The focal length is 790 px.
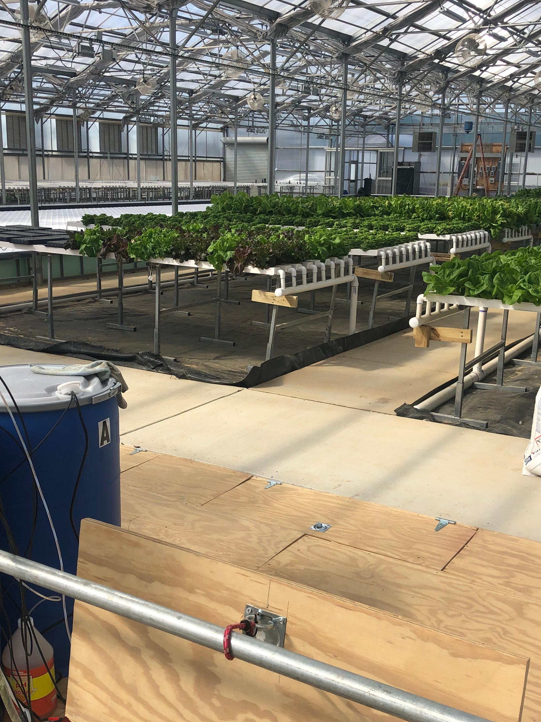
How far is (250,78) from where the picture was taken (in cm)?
2604

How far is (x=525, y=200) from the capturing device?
606 inches

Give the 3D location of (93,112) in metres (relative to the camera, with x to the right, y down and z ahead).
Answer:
(-6.24, -8.72, 28.10)

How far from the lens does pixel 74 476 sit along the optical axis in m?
2.73

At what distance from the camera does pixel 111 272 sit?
14.3 m

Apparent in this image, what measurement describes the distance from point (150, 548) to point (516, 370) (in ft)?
21.3

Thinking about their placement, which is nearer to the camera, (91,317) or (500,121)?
(91,317)

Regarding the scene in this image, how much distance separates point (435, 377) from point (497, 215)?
572cm

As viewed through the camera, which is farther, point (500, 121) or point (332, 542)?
point (500, 121)

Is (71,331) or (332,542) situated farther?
(71,331)

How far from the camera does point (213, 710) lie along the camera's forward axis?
171 centimetres

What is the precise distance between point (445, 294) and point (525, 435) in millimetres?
1208

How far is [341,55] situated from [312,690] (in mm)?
19035

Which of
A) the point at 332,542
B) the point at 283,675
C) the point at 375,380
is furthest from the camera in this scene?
the point at 375,380

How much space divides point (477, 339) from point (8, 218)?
1430 cm

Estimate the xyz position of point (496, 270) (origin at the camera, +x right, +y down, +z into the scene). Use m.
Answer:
(1.74, -0.69, 6.16)

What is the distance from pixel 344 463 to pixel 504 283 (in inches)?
78.3

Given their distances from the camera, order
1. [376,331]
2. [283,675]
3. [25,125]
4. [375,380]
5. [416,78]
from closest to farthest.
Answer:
[283,675], [375,380], [376,331], [416,78], [25,125]

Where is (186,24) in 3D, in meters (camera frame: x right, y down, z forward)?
(-1.75, -6.96, 16.70)

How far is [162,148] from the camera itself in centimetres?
3393

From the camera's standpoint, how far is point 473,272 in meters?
6.10

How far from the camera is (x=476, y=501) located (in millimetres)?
4431

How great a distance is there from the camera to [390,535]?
153 inches
